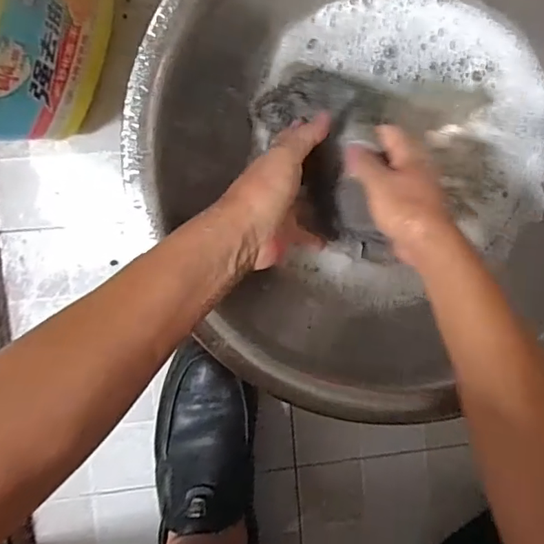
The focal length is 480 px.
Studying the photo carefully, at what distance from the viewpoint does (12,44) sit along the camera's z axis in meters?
0.382

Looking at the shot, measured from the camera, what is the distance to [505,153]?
48.9 cm

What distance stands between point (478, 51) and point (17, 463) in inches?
19.57

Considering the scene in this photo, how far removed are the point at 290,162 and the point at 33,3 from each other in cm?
23.2

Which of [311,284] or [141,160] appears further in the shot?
[311,284]

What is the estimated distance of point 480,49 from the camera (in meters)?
0.450

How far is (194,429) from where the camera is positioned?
1.900ft

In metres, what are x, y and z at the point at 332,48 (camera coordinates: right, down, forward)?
(0.064, -0.243, 0.481)

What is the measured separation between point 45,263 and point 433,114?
1.498 ft

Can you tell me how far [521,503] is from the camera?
0.309 meters

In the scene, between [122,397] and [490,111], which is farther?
[490,111]

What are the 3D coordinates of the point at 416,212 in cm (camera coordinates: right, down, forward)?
(11.8, -4.9, 37.3)

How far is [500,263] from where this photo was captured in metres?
0.525

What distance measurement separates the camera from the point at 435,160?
20.31 inches

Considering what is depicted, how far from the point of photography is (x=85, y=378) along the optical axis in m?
0.335

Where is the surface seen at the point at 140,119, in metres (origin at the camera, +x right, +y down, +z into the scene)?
(-0.102, -0.127, 0.399)

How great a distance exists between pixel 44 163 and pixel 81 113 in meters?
0.072

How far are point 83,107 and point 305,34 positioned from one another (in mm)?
239

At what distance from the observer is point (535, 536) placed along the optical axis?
0.303 metres

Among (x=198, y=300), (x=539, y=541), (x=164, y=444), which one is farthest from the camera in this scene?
(x=164, y=444)

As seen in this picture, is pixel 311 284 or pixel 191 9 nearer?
pixel 191 9

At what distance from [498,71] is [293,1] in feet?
0.771

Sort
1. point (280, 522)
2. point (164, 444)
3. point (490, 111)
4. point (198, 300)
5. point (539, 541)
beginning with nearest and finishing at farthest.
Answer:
point (539, 541) < point (198, 300) < point (490, 111) < point (164, 444) < point (280, 522)
